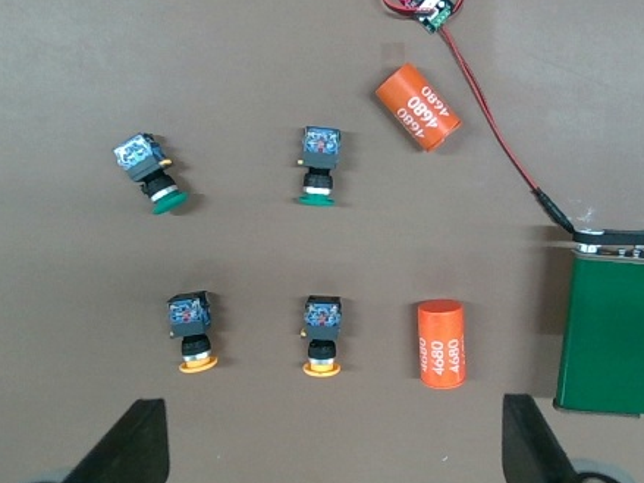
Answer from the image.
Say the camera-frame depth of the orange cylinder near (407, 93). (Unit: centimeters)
About 53.8 centimeters.
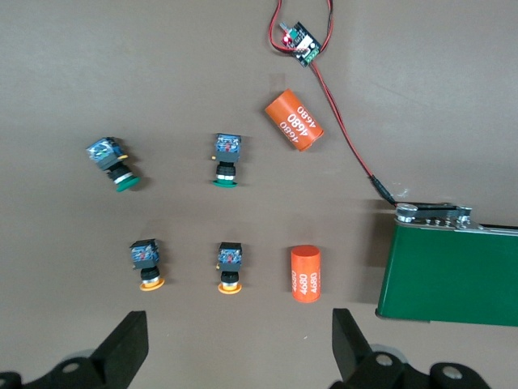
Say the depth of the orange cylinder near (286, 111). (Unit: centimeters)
About 42.3 centimeters.
